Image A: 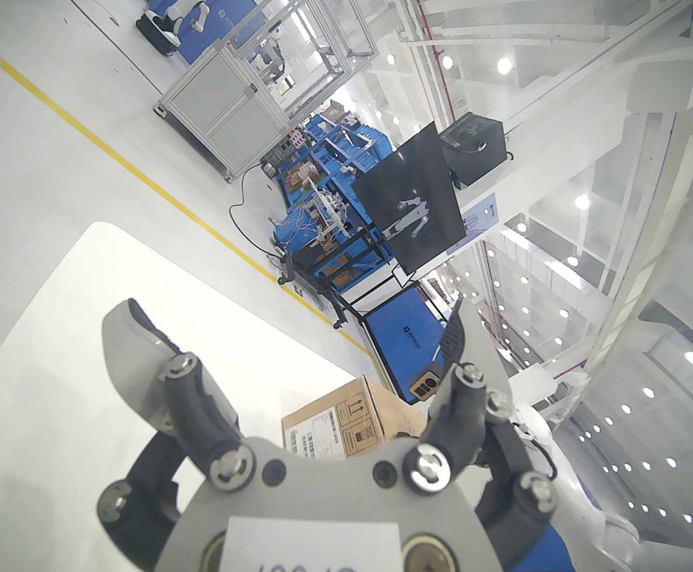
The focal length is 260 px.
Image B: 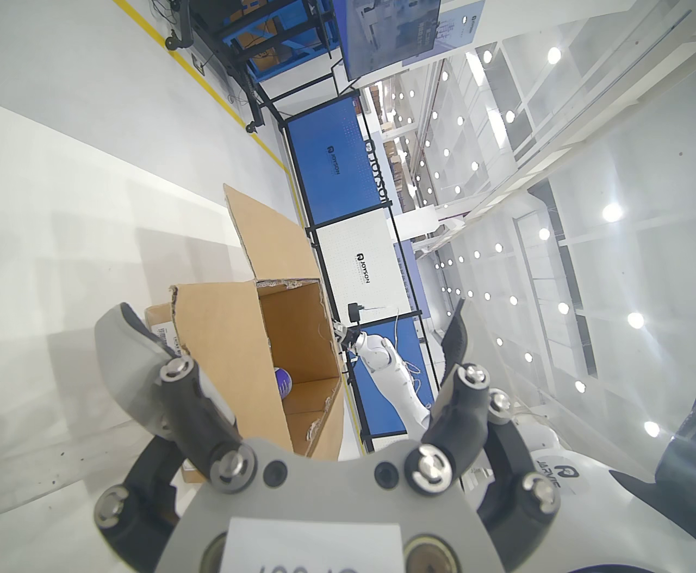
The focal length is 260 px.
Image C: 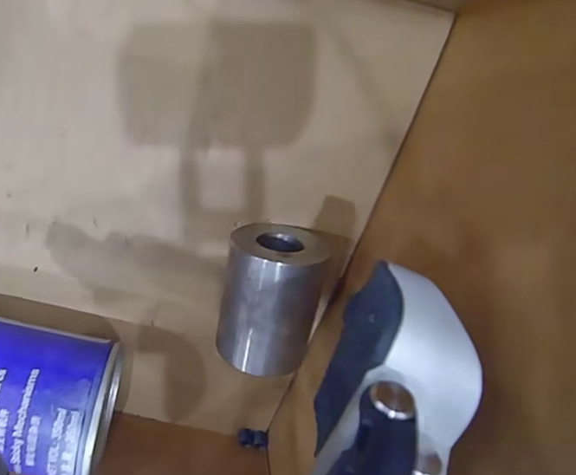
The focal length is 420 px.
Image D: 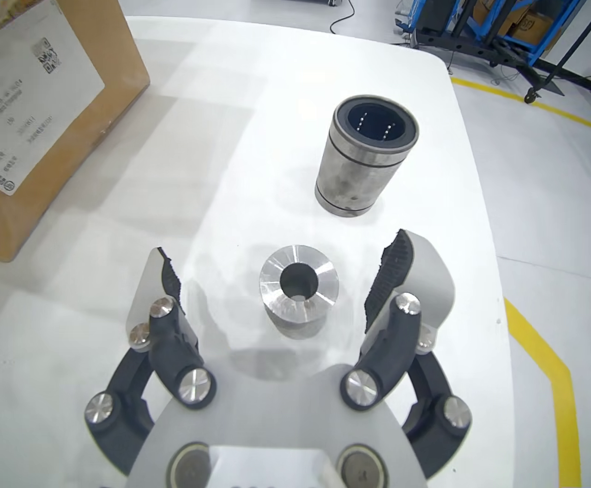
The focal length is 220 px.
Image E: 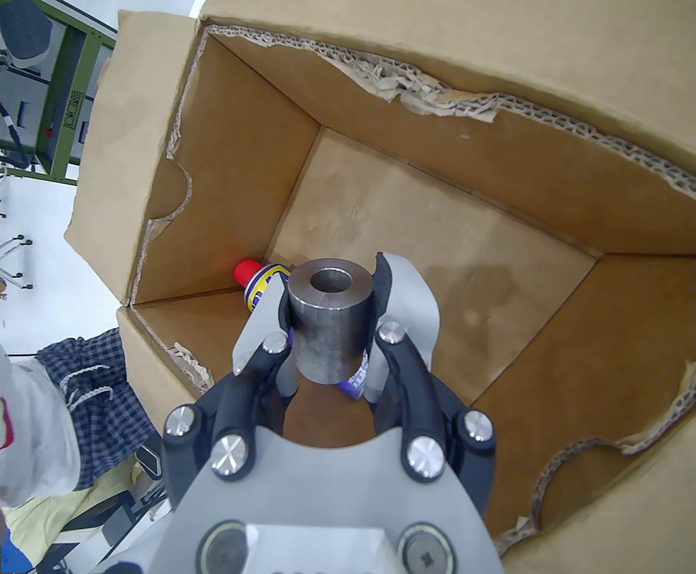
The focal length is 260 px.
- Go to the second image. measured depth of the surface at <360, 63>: 7.3 feet
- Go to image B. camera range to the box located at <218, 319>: 0.7 feet
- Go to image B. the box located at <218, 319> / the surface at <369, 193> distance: 10.7 feet
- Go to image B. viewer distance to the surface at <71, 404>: 0.7 feet
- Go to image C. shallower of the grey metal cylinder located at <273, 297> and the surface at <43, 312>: the grey metal cylinder located at <273, 297>
